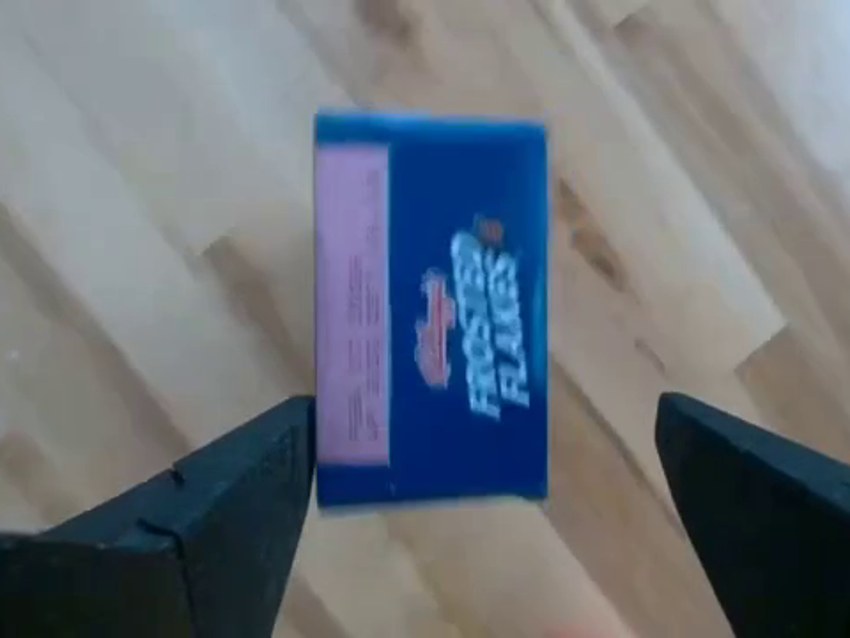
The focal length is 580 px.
1. Which horizontal and vertical shift centers the end effector on the blue cereal box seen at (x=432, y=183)?
Options: left 0.012 m and up 0.042 m | left 0.012 m and down 0.042 m
left 0.012 m and up 0.042 m
2. depth of the blue cereal box
Options: 0.201 m | 0.102 m | 0.397 m
0.102 m
